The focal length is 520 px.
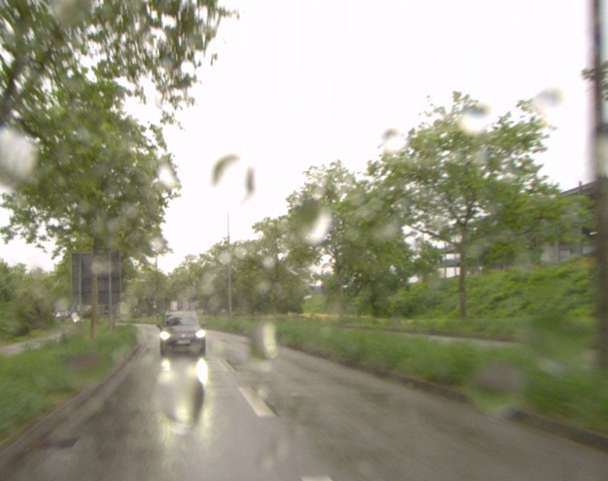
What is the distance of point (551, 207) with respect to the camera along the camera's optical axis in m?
26.2

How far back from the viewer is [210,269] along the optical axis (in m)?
70.6

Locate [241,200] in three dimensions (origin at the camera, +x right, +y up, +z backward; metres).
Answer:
(-5.29, 3.14, -41.67)

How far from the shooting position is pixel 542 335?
19917 millimetres

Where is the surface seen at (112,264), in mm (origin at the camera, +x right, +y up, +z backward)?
(-11325, -1291, -28982)

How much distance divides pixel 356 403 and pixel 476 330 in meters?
16.6

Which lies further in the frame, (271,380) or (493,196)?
(493,196)

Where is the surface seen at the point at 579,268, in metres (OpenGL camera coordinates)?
(23.62, -2.97, -52.64)

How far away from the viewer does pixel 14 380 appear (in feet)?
27.4

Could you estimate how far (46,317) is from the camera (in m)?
45.9

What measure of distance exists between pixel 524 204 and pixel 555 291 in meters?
28.3

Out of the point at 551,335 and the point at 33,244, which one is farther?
the point at 33,244

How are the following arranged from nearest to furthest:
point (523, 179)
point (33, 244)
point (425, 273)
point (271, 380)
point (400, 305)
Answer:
point (271, 380), point (33, 244), point (523, 179), point (425, 273), point (400, 305)

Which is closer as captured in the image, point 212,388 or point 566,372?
point 566,372

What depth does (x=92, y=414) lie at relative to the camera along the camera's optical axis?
7.93 m

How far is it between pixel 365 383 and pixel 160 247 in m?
29.0

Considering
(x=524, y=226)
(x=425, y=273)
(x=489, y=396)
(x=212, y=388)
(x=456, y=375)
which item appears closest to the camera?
(x=489, y=396)

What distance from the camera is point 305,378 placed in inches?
457

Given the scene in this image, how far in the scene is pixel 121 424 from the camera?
23.6 feet

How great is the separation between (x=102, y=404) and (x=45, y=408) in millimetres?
1469

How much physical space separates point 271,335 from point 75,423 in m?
17.5

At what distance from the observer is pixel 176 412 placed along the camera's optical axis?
8103mm

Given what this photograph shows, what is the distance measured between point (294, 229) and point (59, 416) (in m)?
35.8
